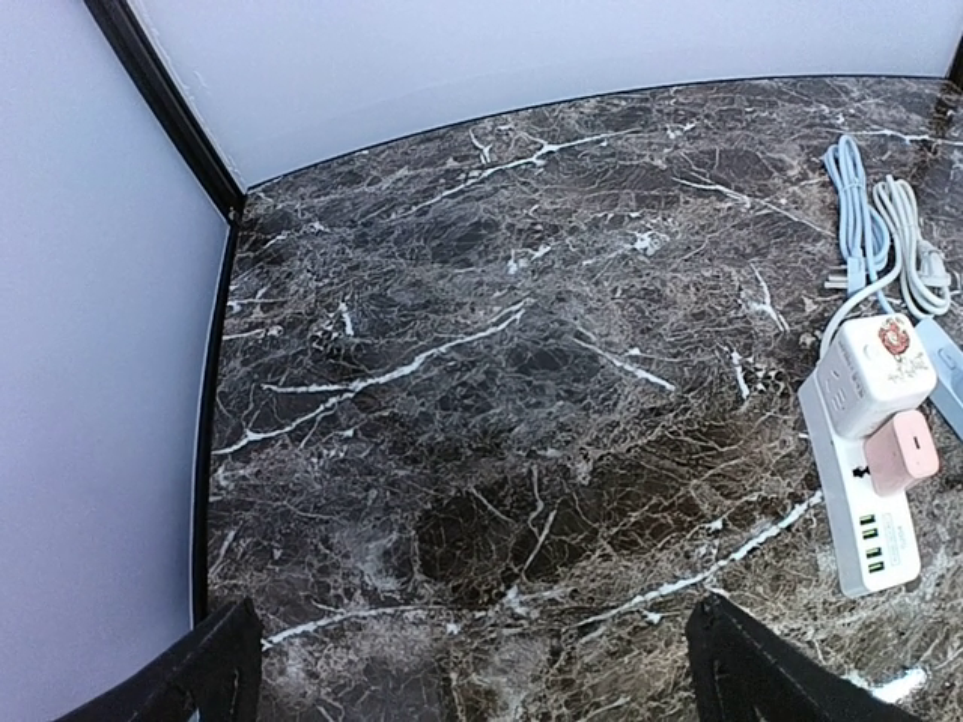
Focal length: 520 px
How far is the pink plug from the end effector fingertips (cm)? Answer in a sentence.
The straight-line distance between the gripper tips and the pink plug is 27.9 cm.
